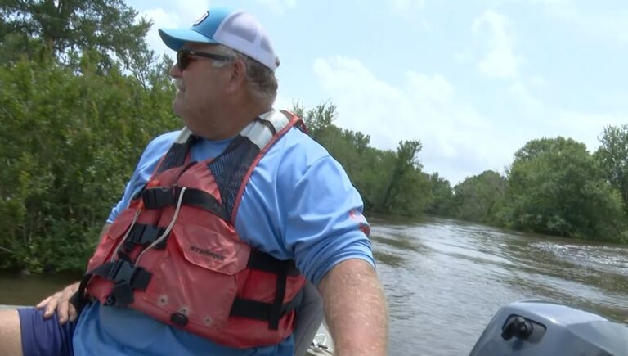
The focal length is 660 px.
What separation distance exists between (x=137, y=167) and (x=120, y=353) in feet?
2.50

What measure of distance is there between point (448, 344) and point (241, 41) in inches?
279

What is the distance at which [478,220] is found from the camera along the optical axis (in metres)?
71.9

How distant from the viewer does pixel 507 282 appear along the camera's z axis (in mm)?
13617

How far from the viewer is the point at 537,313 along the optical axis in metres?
2.68

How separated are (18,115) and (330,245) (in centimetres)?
699

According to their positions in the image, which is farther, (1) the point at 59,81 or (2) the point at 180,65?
(1) the point at 59,81

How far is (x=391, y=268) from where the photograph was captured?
13.9 m

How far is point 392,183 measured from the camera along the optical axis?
59.6m

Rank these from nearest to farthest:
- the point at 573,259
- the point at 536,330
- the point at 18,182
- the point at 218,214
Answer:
1. the point at 218,214
2. the point at 536,330
3. the point at 18,182
4. the point at 573,259

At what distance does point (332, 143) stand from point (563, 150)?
19.5m

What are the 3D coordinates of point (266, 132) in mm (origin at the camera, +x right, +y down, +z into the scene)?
(-143, -134, 1982)

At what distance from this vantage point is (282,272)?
187cm

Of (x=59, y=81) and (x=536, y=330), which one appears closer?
(x=536, y=330)

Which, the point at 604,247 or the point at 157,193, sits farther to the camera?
the point at 604,247

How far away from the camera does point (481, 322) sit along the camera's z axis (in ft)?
32.3

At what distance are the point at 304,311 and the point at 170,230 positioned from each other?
49 centimetres

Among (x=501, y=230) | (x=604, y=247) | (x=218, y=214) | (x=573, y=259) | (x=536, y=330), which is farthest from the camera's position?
(x=501, y=230)

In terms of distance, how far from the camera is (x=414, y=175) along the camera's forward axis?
61.7m

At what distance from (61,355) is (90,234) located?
585 centimetres

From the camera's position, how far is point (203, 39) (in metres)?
2.02

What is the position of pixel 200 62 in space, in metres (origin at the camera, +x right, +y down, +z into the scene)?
(-0.35, -0.36, 2.06)

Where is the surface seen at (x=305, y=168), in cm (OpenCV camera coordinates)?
(-2, -3, 185)
